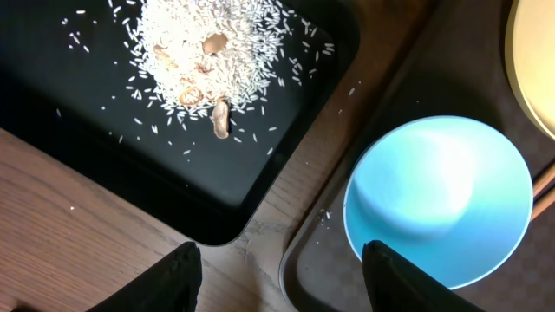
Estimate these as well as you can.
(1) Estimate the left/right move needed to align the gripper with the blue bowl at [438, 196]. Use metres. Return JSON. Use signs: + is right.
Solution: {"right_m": 0.128}
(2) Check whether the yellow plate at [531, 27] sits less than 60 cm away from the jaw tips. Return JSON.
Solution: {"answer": true}
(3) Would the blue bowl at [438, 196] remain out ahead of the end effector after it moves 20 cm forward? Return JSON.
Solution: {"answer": false}
